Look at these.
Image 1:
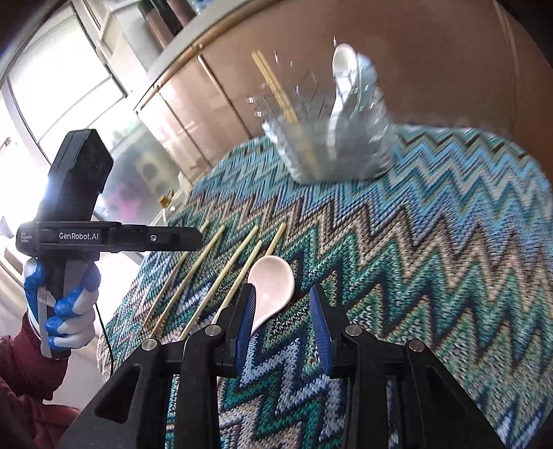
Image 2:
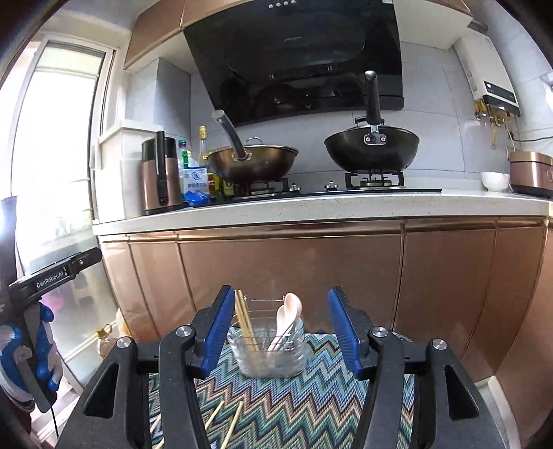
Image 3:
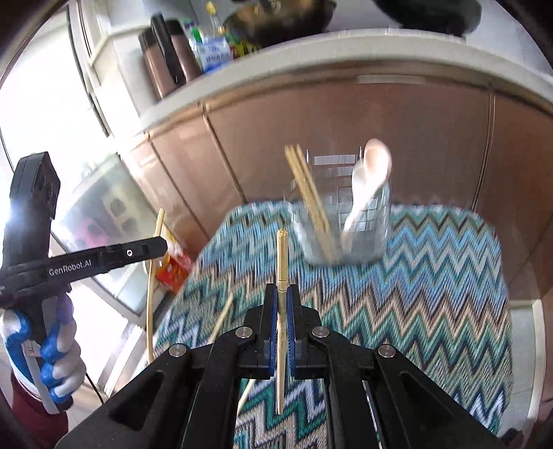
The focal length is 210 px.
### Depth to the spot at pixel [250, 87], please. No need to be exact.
32 centimeters

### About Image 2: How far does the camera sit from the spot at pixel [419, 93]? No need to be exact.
72 centimeters

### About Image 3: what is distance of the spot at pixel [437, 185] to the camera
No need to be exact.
32 centimeters

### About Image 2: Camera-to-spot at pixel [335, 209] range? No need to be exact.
41 centimeters

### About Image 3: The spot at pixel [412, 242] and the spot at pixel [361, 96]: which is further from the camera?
The spot at pixel [412, 242]

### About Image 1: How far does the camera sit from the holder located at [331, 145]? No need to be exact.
20 centimeters

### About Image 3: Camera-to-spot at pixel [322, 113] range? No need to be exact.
32 centimeters

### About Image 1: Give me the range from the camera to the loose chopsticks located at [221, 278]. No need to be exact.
23 centimeters

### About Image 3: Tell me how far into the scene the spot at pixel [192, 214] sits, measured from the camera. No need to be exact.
72 centimeters

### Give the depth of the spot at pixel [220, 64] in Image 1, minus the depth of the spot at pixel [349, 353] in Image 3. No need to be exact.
25 centimeters

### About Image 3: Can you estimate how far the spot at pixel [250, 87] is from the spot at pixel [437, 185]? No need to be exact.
40 centimeters

